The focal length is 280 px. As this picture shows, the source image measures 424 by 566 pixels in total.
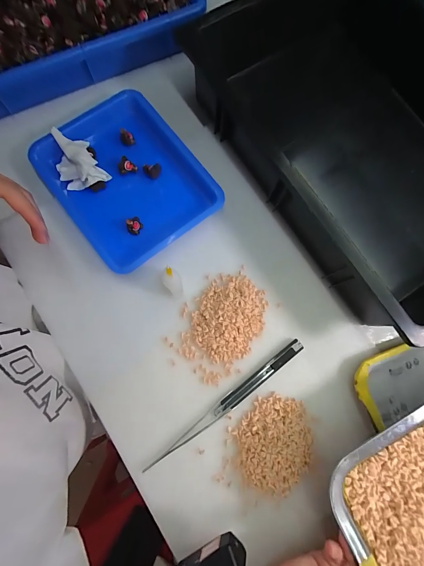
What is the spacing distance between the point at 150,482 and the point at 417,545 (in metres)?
0.265

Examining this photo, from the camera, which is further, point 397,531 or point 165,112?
point 165,112

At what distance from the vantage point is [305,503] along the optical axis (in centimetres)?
32.7

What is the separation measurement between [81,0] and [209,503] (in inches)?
24.59

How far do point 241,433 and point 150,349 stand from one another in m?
0.148

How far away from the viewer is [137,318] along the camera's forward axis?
364 mm

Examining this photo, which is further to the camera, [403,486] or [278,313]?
[278,313]

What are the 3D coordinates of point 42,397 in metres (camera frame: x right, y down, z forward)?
(-0.165, 0.111, 0.275)

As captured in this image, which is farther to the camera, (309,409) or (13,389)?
(309,409)

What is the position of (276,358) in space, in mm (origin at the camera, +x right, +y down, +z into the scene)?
(81, 94, 352)

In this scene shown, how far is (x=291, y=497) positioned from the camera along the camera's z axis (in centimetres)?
33.0

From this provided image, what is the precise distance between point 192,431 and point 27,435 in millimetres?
170

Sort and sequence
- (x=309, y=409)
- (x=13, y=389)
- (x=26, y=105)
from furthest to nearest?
(x=26, y=105) → (x=309, y=409) → (x=13, y=389)

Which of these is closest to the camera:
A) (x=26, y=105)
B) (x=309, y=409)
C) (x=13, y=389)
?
(x=13, y=389)

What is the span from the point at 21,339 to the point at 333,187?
1.524 feet

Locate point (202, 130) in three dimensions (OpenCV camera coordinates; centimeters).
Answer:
(-1.3, -21.9, 40.6)

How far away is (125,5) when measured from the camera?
35.8 cm

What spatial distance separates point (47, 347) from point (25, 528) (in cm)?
16.0

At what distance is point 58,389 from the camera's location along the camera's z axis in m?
0.314

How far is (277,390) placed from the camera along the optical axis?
1.146 ft

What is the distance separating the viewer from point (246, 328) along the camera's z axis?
35.3 cm

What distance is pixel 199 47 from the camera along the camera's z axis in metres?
0.367

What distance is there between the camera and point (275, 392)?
0.349 m
